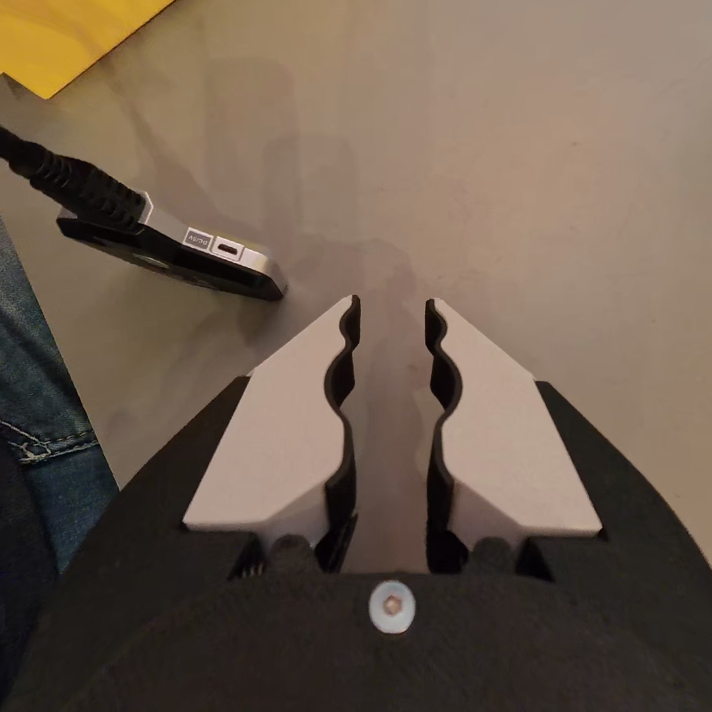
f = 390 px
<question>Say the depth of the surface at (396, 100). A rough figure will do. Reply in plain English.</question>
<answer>The surface at (396, 100) is at a depth of 20 cm.</answer>
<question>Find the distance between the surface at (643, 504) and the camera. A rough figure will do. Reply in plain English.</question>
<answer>Looking through the camera, the surface at (643, 504) is about 6 cm away.</answer>
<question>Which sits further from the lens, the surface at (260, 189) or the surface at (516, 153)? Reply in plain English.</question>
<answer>Out of the surface at (516, 153) and the surface at (260, 189), the one further from the camera is the surface at (260, 189).</answer>
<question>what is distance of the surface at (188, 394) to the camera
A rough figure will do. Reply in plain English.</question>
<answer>Looking through the camera, the surface at (188, 394) is about 20 cm away.</answer>
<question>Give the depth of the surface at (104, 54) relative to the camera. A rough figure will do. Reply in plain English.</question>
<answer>Relative to the camera, the surface at (104, 54) sits at a depth of 26 cm.</answer>
